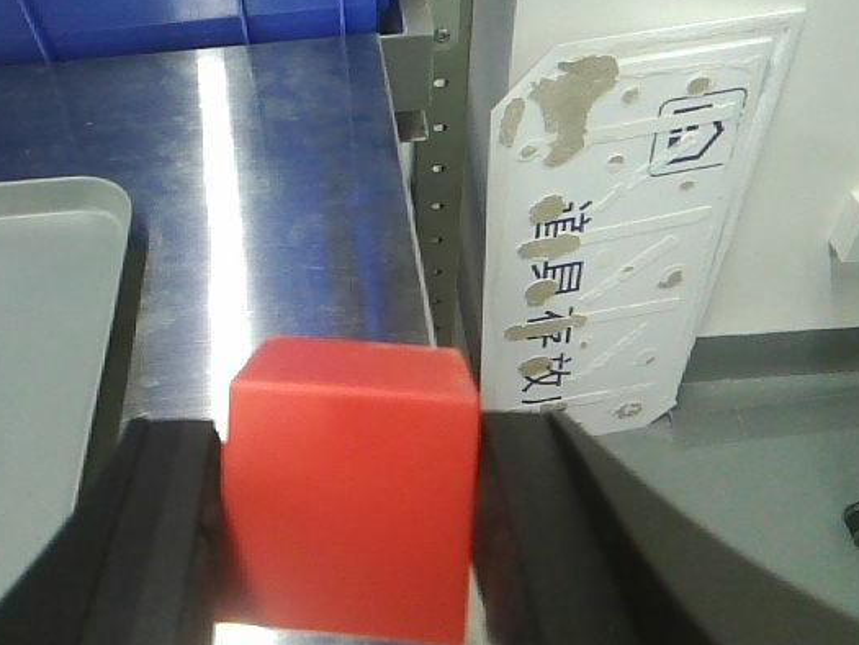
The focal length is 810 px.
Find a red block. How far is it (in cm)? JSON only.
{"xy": [350, 451], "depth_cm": 9.8}
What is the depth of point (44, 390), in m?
0.334
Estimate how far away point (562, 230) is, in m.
0.918
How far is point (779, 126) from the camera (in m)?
0.880
